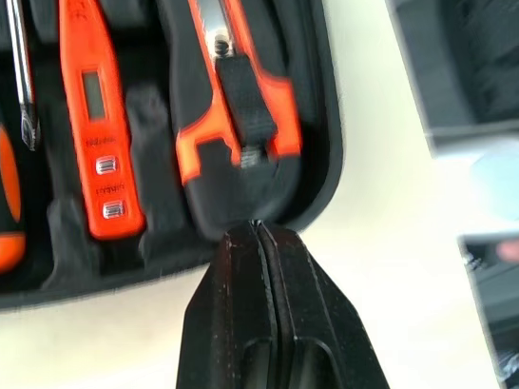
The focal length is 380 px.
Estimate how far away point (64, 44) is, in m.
0.120
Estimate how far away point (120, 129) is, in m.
0.119
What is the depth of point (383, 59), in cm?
15.1
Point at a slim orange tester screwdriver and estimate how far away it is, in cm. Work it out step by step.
Location: (88, 63)
Opposite edges: (70, 114), (123, 105)
Size in pixels = sqrt((123 - 70)**2 + (114 - 105)**2) = 54 px
Real size ~ 1.7 cm
Distance = focal length * real size / size in pixels = 380 * 1.7 / 54 = 12.0 cm
